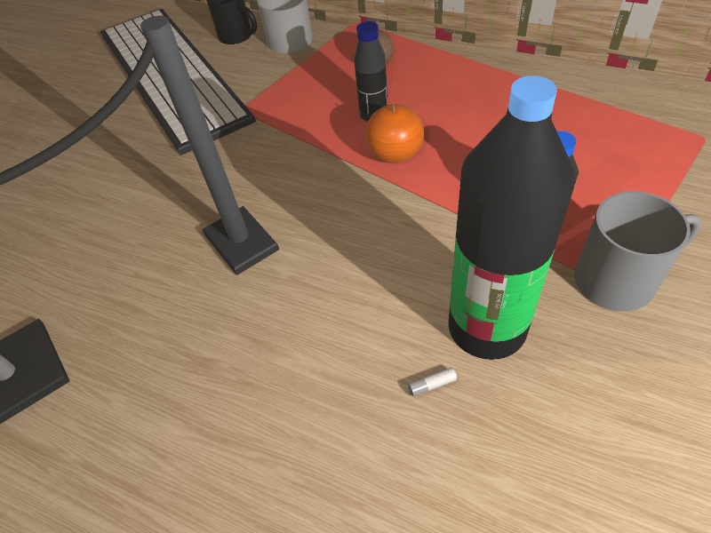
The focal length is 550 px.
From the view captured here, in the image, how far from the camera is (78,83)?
3.265ft

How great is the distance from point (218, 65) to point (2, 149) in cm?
38.2

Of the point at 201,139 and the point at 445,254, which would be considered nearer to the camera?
the point at 201,139

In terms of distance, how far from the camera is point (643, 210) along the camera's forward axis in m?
0.60

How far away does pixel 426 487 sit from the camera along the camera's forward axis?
0.52 metres

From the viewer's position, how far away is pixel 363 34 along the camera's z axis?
0.75 metres

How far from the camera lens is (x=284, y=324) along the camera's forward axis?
64.8 centimetres

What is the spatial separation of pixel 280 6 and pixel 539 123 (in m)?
0.78

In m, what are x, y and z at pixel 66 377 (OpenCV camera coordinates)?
(-0.325, 0.124, 0.620)

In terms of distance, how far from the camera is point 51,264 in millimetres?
738

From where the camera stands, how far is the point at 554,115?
82.5 cm

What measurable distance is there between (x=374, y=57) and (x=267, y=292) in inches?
14.29

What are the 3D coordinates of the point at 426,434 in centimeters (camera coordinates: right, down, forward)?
(7.1, 16.9, 55.4)

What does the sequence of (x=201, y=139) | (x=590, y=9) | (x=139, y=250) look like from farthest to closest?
(x=590, y=9) > (x=139, y=250) > (x=201, y=139)

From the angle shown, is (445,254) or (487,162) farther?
(445,254)

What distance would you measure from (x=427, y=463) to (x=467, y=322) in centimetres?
14.4

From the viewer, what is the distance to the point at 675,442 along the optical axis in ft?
1.73
